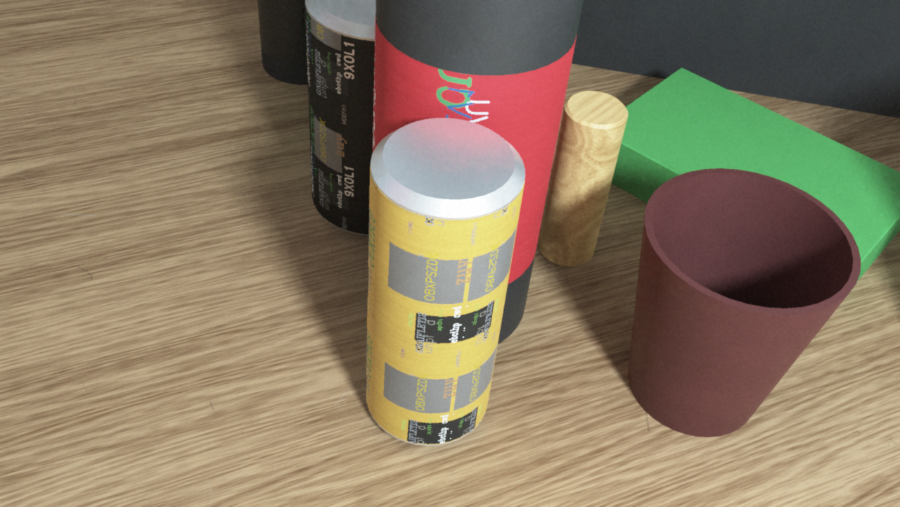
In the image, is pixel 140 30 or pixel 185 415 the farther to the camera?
pixel 140 30

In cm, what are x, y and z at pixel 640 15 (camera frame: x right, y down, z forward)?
(12.0, -14.9, 58.4)

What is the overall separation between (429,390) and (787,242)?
0.541ft

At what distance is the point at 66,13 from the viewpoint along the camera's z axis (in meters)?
0.615

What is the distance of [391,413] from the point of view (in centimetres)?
37.7

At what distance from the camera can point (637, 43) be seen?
1.960 feet

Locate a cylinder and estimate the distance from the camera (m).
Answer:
(581, 177), 0.433 m

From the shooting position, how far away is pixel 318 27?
40.5 centimetres

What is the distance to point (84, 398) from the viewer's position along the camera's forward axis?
0.394 m

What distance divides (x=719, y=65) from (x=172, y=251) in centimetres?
35.9

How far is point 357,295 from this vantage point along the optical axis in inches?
17.69

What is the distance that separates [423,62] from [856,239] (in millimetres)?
258

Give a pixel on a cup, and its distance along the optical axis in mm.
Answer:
[742, 257], 410 mm

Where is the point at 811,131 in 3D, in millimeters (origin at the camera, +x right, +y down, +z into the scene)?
(205, -69, 528)

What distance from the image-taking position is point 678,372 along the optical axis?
0.376 meters

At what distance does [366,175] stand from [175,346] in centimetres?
11.9

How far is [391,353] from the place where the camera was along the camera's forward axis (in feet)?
1.156

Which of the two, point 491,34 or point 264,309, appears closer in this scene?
point 491,34

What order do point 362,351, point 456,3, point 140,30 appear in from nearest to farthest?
point 456,3 < point 362,351 < point 140,30
